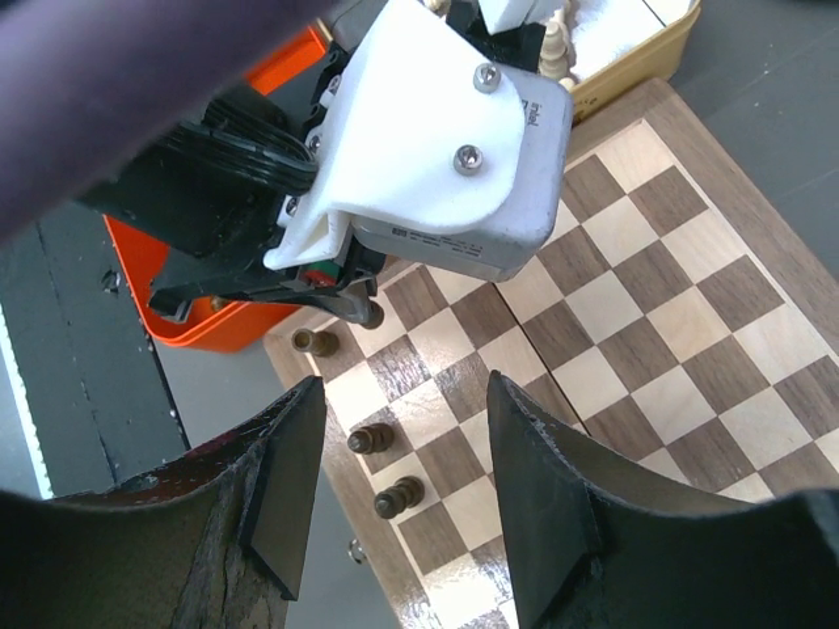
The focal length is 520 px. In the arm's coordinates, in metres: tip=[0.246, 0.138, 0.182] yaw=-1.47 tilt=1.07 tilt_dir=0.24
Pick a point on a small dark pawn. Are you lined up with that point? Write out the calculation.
Small dark pawn: at (407, 494)
Where the gripper would land if it went straight down: (471, 400)
Offset right in the picture: about -0.032 m
Offset up in the picture: about -0.049 m
Picture right, in the arm's axes = (cos(yaw), sin(yaw)) = (cos(-1.47), sin(-1.47)) = (0.101, -0.995)
Picture up, in the arm's axes = (-sin(yaw), cos(yaw)) = (0.995, 0.101)
Move = offset right * picture right + offset up * picture up = -0.032 * (0.101, -0.995) + (-0.049) * (0.995, 0.101) = (-0.052, 0.027) m
Target = tip + move = (0.246, 0.138) + (-0.052, 0.027) = (0.194, 0.165) m
Distance to move = sqrt((-0.052)^2 + 0.027^2) = 0.059 m
Lined up (within 0.02 m)? 0.059 >= 0.02, so no
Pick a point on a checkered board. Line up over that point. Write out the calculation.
Checkered board: at (648, 321)
Where the gripper would land if it went straight down: (471, 400)
Offset right in the picture: about 0.095 m
Offset up in the picture: about 0.042 m
Picture right, in the arm's axes = (cos(yaw), sin(yaw)) = (cos(-1.47), sin(-1.47)) = (0.101, -0.995)
Picture up, in the arm's axes = (-sin(yaw), cos(yaw)) = (0.995, 0.101)
Move = offset right * picture right + offset up * picture up = 0.095 * (0.101, -0.995) + 0.042 * (0.995, 0.101) = (0.051, -0.090) m
Target = tip + move = (0.246, 0.138) + (0.051, -0.090) = (0.297, 0.048) m
Distance to move = sqrt(0.051^2 + (-0.090)^2) = 0.103 m
Lined up before moving (within 0.02 m)? 0.103 >= 0.02, so no
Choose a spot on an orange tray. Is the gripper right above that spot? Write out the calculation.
Orange tray: at (231, 328)
Where the gripper would land if it went straight down: (471, 400)
Offset right in the picture: about -0.149 m
Offset up in the picture: about 0.044 m
Picture right, in the arm's axes = (cos(yaw), sin(yaw)) = (cos(-1.47), sin(-1.47)) = (0.101, -0.995)
Picture up, in the arm's axes = (-sin(yaw), cos(yaw)) = (0.995, 0.101)
Move = offset right * picture right + offset up * picture up = -0.149 * (0.101, -0.995) + 0.044 * (0.995, 0.101) = (0.029, 0.153) m
Target = tip + move = (0.246, 0.138) + (0.029, 0.153) = (0.275, 0.291) m
Distance to move = sqrt(0.029^2 + 0.153^2) = 0.156 m
Lined up (within 0.02 m)? 0.156 >= 0.02, so no
